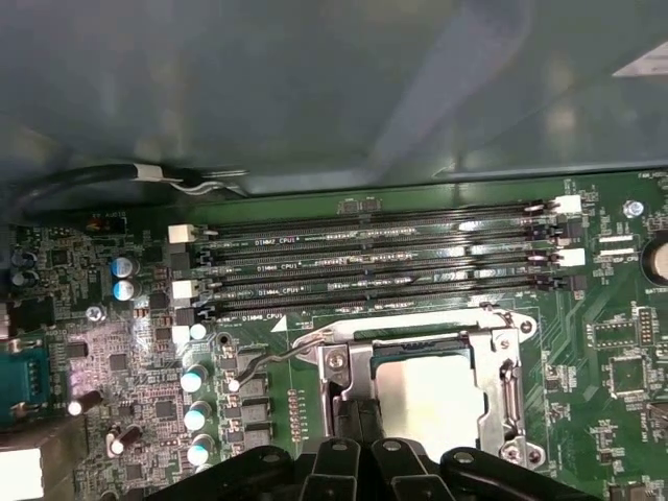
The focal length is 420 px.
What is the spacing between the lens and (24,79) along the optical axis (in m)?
0.07

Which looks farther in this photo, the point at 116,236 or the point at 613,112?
the point at 116,236

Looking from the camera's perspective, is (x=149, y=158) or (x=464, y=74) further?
(x=149, y=158)

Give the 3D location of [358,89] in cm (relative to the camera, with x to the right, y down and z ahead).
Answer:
(0.5, -3.2, 7.8)

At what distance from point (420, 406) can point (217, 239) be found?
0.347 feet

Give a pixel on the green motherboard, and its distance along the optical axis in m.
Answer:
(616,346), 0.179 m

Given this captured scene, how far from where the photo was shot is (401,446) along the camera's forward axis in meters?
0.11

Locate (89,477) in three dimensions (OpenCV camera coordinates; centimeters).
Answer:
(-9.9, 9.0, 16.7)

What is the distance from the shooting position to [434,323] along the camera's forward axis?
0.17 m

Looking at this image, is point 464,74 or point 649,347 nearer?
point 464,74

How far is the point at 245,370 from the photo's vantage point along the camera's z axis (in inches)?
6.52

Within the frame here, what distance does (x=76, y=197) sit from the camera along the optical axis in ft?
0.46

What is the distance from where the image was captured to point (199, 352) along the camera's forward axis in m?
0.17

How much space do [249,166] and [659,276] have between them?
17.5 centimetres

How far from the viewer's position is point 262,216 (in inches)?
6.66

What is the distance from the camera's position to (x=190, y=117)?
8.8cm

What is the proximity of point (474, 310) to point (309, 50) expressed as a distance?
0.14 metres

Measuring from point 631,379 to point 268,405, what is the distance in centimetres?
15.9
